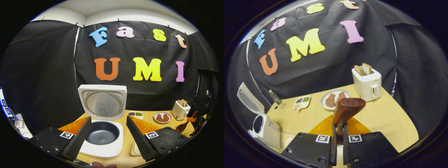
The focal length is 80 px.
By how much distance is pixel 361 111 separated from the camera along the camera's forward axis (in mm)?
354

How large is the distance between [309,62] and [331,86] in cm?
34.9

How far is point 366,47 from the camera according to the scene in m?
0.607

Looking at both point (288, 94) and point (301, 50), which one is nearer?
point (301, 50)

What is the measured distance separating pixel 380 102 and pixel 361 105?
376 millimetres

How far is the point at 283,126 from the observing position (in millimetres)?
347

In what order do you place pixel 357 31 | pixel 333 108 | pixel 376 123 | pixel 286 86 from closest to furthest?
pixel 376 123 < pixel 333 108 < pixel 357 31 < pixel 286 86

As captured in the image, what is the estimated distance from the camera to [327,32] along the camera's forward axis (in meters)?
0.551

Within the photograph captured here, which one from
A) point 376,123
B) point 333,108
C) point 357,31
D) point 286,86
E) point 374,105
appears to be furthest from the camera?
point 286,86

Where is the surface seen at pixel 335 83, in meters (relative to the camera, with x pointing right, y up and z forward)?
(-0.011, 0.004, 0.768)

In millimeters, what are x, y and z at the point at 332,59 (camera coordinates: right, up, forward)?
(-32, 253, 665)

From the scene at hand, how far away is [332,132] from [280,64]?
86.9 cm

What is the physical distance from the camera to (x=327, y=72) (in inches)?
27.98

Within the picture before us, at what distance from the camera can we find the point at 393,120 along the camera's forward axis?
0.224 m

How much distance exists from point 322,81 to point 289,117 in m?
0.489

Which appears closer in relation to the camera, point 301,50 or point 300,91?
point 301,50

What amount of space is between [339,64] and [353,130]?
665 mm

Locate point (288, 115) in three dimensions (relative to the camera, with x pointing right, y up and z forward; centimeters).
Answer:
(-38.6, -27.6, 46.5)

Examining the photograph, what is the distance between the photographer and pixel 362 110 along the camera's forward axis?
0.358 meters

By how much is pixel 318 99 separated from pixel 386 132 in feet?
1.659

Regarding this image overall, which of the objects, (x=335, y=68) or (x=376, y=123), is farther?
(x=335, y=68)

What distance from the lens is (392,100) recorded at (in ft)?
1.080

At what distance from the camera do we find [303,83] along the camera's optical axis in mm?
738
